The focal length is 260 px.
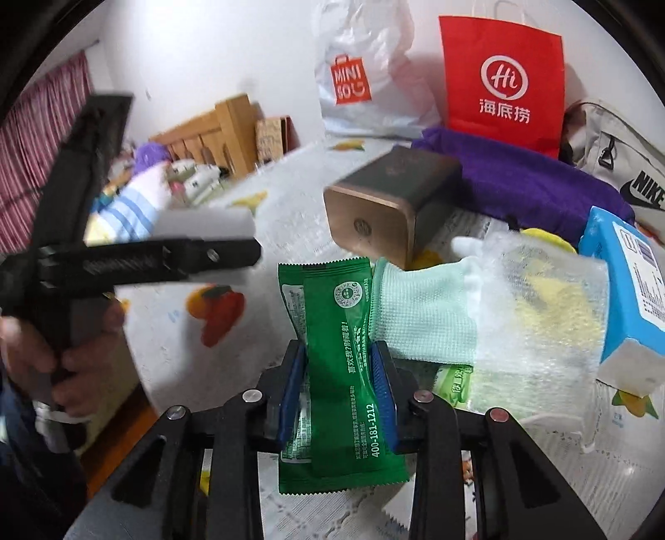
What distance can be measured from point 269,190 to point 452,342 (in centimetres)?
32.6

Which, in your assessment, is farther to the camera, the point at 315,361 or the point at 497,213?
the point at 497,213

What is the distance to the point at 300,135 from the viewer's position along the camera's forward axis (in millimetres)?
762

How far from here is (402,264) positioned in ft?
0.642

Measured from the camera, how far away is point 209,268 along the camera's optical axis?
12.6cm

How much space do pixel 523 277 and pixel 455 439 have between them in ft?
0.348

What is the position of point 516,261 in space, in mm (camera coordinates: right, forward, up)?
(103, 122, 12)

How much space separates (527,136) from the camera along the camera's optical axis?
29.9 centimetres

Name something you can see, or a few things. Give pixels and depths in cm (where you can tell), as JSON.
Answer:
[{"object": "blue box", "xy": [636, 287]}, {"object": "red paper bag", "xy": [503, 83]}, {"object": "Miniso bag", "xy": [353, 83], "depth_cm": 36.2}, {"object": "mint green glove", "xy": [420, 308], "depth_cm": 12.4}, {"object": "green sachet", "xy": [333, 299], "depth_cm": 12.8}, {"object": "purple towel", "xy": [520, 179], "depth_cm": 28.7}]

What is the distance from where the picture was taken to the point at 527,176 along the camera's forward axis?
0.291 m

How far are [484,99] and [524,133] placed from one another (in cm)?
9.1

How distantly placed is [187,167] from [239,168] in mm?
407

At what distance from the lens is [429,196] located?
17.9cm

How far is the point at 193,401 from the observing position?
0.484 feet

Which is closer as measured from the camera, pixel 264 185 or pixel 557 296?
pixel 557 296

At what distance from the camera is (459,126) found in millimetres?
383

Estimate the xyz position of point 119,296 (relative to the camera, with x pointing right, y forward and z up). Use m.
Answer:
(-0.288, 0.246, -0.018)

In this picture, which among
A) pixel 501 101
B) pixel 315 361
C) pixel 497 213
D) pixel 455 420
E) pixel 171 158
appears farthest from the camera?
pixel 171 158
